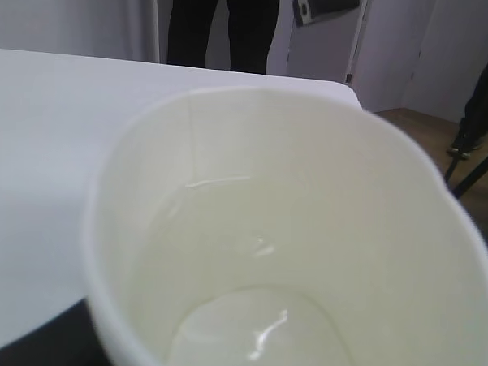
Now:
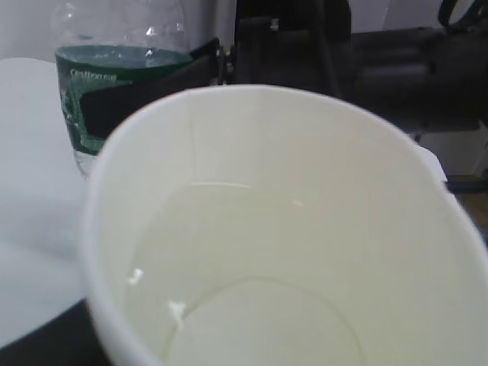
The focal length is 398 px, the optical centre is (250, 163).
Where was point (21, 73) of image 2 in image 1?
out of view
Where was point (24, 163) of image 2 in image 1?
out of view
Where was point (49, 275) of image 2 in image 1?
out of view
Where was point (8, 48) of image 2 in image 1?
out of view
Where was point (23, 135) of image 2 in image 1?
out of view
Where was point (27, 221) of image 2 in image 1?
out of view
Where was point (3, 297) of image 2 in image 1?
out of view
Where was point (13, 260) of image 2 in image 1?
out of view
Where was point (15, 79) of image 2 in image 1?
out of view
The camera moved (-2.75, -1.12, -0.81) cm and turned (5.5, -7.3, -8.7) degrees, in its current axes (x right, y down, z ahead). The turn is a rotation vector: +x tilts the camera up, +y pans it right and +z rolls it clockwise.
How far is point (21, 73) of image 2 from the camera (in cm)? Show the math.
In image 1: out of view, so can't triangulate
Depth by eye ≈ 54.8 cm
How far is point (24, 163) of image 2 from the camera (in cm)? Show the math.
In image 1: out of view, so can't triangulate
Depth by eye ≈ 36.1 cm
